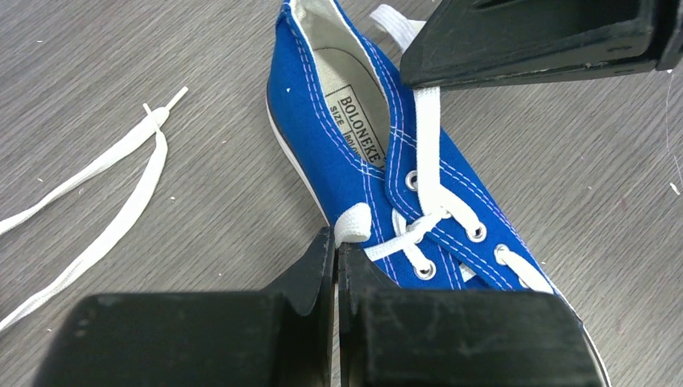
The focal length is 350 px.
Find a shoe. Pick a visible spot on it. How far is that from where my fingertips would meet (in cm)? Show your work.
Where the fingertips would meet: at (334, 237), depth ≈ 14.9 cm
Shoe: at (406, 203), depth ≈ 15.1 cm
Forward = object depth - fingertip depth = 15.1 - 14.9 = 0.2 cm
Right of the fingertips ≈ 3.1 cm
Down from the fingertips ≈ -1.4 cm
Total distance = sqrt(forward^2 + right^2 + down^2) = sqrt(0.2^2 + 3.1^2 + (-1.4)^2) = 3.4 cm
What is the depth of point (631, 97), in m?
0.22
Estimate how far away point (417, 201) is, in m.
0.15
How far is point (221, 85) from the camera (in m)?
0.22
